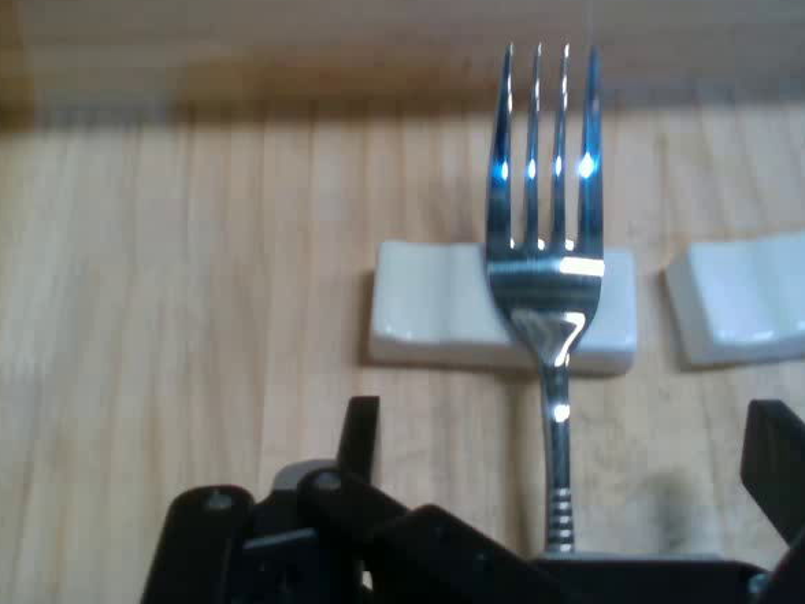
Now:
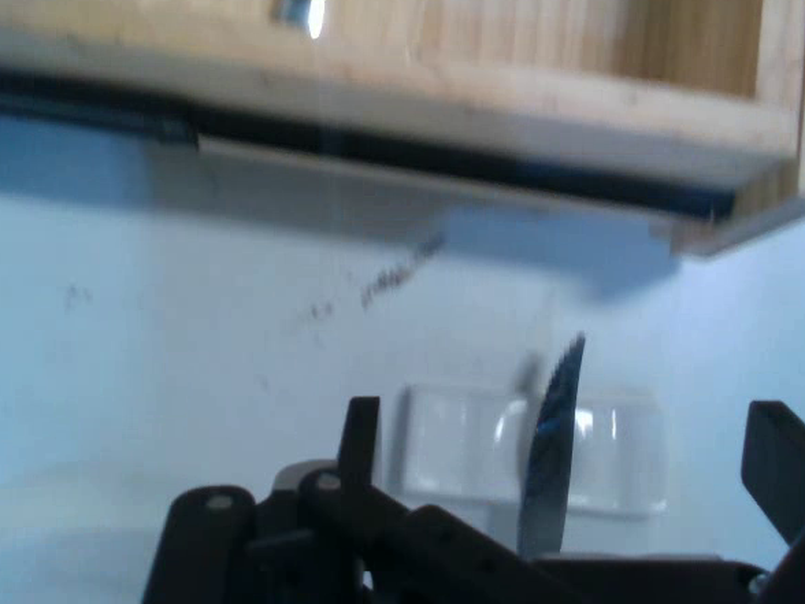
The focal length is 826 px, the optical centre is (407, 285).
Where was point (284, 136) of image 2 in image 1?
out of view
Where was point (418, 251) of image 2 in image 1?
out of view
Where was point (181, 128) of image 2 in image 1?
out of view
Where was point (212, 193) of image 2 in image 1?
out of view
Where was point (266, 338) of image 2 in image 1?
out of view
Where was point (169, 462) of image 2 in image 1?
out of view
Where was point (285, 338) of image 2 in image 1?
out of view
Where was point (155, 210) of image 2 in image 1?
out of view
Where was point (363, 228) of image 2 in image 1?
out of view
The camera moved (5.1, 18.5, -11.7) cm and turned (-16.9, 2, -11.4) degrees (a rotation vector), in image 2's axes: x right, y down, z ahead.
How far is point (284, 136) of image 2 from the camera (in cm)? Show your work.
Same point in image 1: out of view, so can't triangulate
Depth by eye ≈ 28.6 cm
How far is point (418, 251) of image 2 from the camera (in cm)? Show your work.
Same point in image 1: out of view, so can't triangulate
Depth by eye ≈ 34.8 cm
